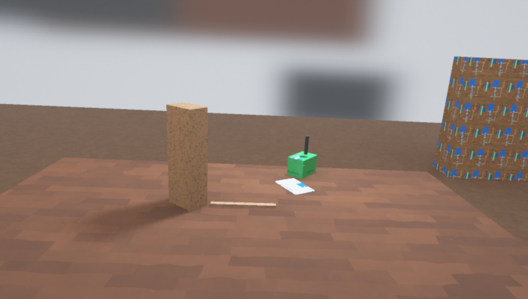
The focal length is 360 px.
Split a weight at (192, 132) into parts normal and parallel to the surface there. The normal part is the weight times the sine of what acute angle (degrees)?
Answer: 0
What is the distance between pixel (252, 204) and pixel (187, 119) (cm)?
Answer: 21.4
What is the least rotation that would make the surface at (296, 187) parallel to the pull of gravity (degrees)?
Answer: 90
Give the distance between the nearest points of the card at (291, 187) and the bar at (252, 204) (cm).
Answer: 7.6
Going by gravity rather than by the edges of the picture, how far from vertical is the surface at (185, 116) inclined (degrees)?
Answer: 0
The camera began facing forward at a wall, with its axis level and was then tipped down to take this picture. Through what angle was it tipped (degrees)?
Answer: 16
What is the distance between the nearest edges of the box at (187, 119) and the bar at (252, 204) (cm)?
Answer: 0.7
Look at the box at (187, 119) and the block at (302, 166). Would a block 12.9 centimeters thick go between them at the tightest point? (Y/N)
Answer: Y
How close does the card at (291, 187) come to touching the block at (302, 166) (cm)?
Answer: 1.2
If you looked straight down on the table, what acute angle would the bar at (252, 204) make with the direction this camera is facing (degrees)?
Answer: 87
